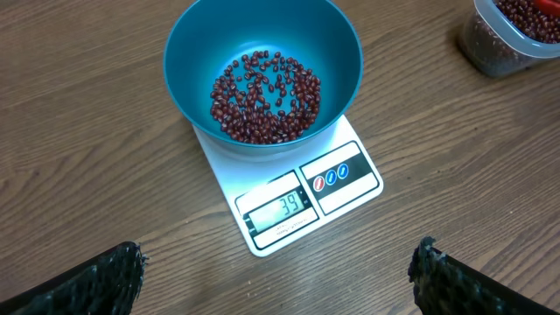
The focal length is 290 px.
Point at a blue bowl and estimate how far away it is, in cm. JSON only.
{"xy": [224, 29], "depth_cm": 29.0}
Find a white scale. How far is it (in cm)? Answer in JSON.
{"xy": [290, 191], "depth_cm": 28.7}
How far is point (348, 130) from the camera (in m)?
0.306
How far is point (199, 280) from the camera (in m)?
0.275
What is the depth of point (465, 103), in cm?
34.7
